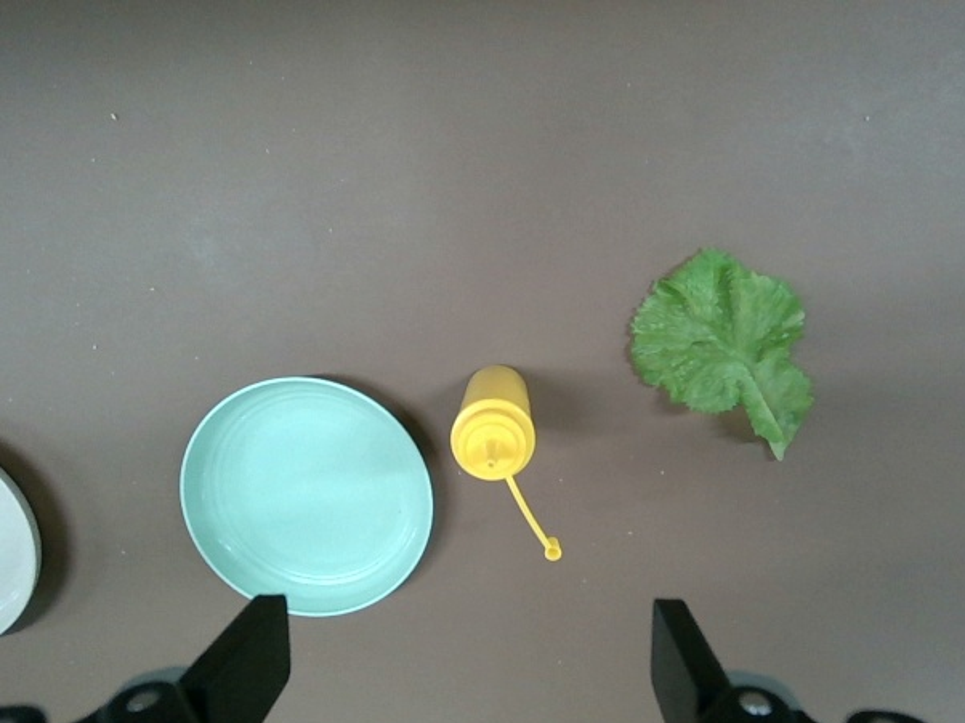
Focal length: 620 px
Query: Would it be wrong to say the leaf is in the right half of the picture?
Result: no
Query: Would a sideways shift to the camera's right take the gripper toward or away from the leaf?
Result: toward
